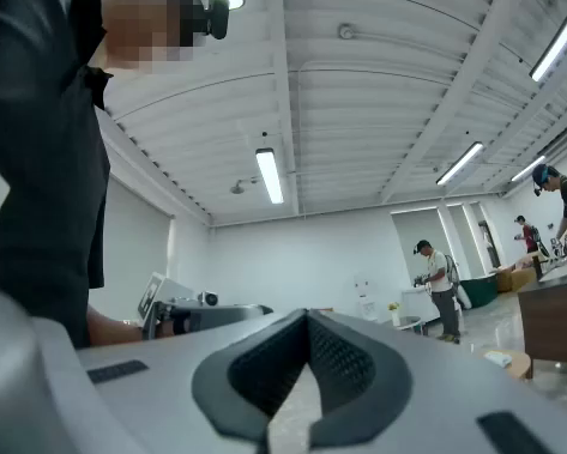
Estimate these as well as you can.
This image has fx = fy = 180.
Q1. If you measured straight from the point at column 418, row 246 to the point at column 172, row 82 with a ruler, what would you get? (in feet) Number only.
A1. 12.3

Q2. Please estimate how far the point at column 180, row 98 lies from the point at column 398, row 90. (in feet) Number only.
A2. 7.5

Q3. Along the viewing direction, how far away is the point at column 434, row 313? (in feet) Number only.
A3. 8.2

